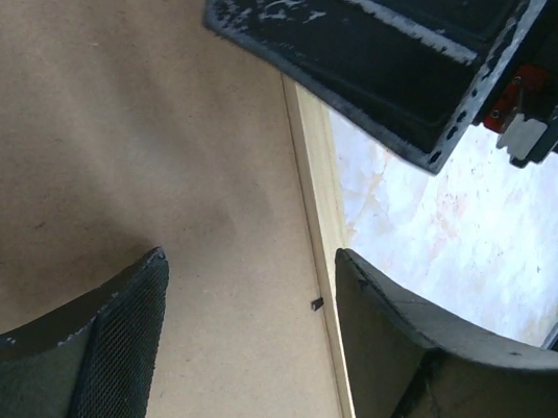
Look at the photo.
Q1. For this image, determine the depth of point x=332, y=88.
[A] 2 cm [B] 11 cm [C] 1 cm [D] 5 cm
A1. B

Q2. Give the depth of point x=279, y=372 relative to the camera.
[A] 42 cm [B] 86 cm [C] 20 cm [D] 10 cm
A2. C

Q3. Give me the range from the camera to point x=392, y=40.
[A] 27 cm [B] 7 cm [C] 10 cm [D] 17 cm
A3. C

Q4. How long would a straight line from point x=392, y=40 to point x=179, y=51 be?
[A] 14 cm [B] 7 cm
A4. B

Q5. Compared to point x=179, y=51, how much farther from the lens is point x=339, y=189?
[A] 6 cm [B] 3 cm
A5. A

